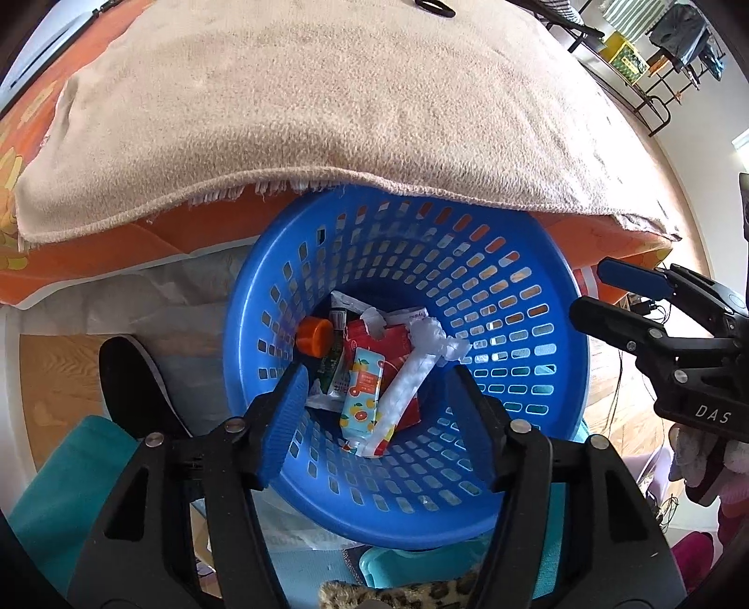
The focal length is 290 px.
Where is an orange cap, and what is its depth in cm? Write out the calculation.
Pixel: (314, 335)
Endpoints: (311, 357), (318, 317)
Apparent size = √((318 − 311)² + (357 − 317)²) = 41 px
Real size ≈ 4.4 cm
Depth = focal length × real size ÷ apparent size = 290 × 4.4 ÷ 41 = 31.1 cm
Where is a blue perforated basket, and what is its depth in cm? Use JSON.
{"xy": [515, 300], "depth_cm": 24.8}
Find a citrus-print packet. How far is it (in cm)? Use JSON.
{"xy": [363, 393], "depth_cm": 29.3}
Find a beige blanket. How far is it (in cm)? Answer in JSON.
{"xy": [327, 103], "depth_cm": 10.7}
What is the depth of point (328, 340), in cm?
32.0
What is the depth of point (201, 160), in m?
0.089
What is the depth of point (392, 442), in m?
0.313
